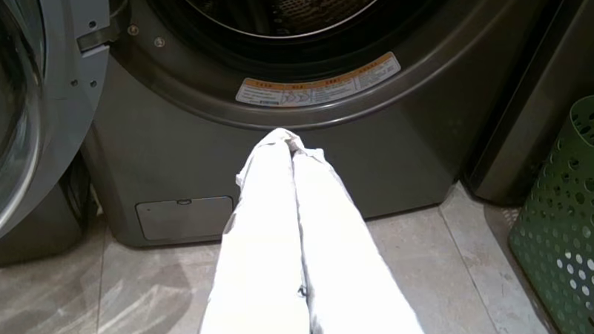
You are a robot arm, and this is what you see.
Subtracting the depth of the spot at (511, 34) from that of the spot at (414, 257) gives 222 mm.
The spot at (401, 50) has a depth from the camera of 735 mm.
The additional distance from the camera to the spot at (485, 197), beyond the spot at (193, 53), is 386 mm.
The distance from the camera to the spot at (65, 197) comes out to 811 mm.
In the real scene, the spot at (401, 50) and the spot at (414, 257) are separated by 410 mm, point to point.
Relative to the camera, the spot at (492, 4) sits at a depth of 698 mm.
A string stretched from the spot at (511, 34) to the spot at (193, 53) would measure 451 mm.
